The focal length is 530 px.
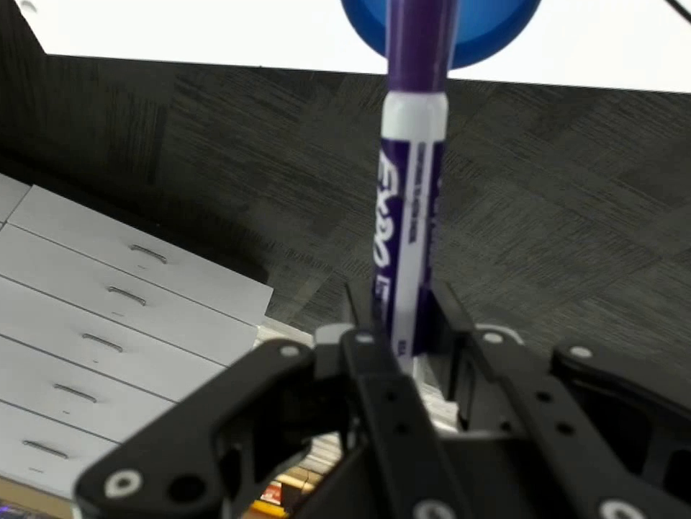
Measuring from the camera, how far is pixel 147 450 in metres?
0.087

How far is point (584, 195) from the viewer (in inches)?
45.86

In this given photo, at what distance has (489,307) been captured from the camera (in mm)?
1595

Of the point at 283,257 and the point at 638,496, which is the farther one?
the point at 283,257

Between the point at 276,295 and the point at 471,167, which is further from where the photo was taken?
the point at 276,295

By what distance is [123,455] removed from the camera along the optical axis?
85mm

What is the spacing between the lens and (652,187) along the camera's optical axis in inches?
43.63

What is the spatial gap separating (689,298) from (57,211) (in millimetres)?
1684

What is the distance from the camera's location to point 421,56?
125 millimetres

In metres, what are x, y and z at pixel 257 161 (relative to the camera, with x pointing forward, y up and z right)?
(1.314, 0.247, -0.223)

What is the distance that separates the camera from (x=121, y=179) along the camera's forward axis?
4.939 ft

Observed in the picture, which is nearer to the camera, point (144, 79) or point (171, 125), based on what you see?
point (144, 79)

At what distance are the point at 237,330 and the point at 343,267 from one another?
371 millimetres

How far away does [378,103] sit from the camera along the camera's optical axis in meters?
1.097

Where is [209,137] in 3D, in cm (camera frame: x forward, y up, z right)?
(128.9, 30.3, -33.8)

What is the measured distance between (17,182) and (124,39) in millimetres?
1366

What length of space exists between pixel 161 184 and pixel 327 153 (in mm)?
537

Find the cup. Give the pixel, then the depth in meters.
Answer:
(487, 36), 0.211 meters
